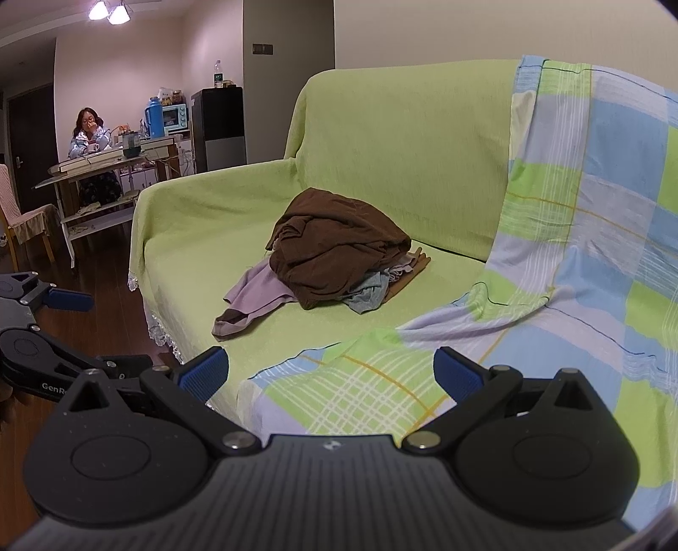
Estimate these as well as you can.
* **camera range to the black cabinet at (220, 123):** 205.3 cm
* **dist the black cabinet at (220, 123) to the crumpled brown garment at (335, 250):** 201.5 cm
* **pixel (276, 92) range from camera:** 209.4 cm
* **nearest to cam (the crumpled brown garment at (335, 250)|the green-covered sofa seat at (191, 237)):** the crumpled brown garment
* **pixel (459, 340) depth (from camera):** 37.6 cm
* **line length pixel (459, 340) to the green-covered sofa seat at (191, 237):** 77.0 cm
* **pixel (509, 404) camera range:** 7.7 cm
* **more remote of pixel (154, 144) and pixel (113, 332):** pixel (154, 144)
